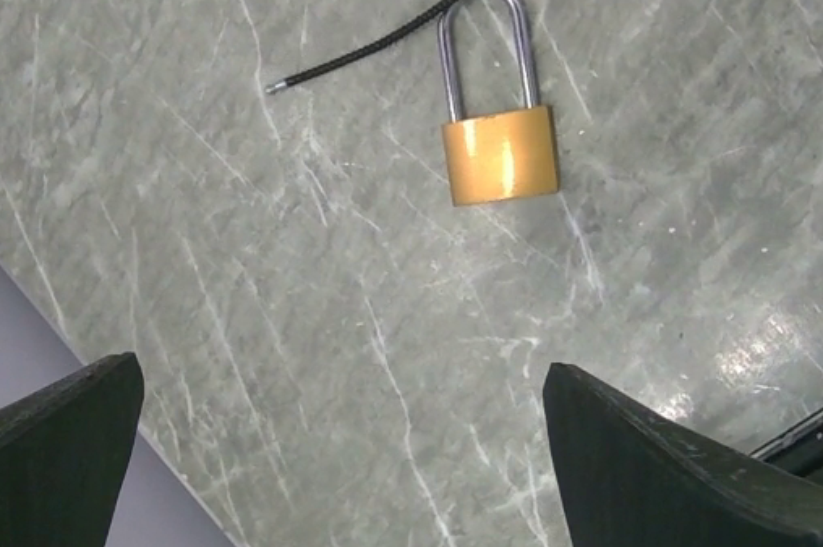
does the brass padlock fall within 11 cm of gripper tips
Format: JSON
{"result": false}

